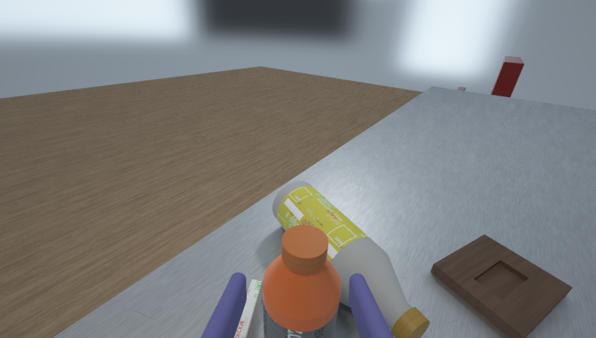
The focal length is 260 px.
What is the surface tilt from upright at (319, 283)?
31 deg

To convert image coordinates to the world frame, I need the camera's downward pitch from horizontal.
28 deg

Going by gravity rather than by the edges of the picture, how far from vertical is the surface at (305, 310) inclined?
31 deg

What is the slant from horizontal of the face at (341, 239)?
19 deg

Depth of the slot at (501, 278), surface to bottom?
0.6 cm

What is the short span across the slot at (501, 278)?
2.9 cm

